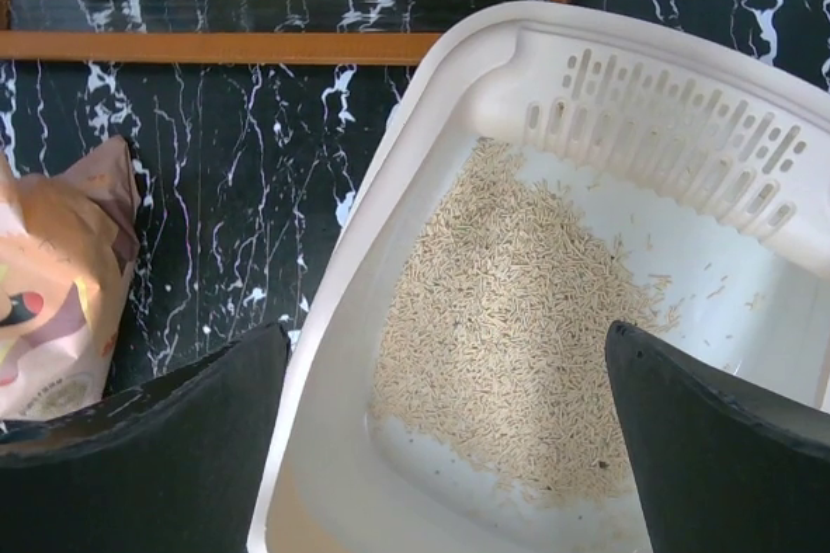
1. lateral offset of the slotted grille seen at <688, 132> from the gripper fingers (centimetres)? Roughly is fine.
12 centimetres right.
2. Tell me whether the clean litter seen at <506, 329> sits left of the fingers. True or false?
false
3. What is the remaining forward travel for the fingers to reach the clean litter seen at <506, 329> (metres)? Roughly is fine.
0.13 metres forward.
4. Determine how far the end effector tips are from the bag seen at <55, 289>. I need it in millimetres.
The fingertips are 365 millimetres from the bag seen at <55, 289>.
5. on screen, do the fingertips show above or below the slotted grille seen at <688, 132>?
The fingertips appear below the slotted grille seen at <688, 132> in the picture.
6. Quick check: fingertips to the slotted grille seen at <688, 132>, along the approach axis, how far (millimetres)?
It's 145 millimetres.
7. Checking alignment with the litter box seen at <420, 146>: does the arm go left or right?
That's left.
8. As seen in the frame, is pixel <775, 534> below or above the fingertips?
In the frame, pixel <775, 534> is below the fingertips.
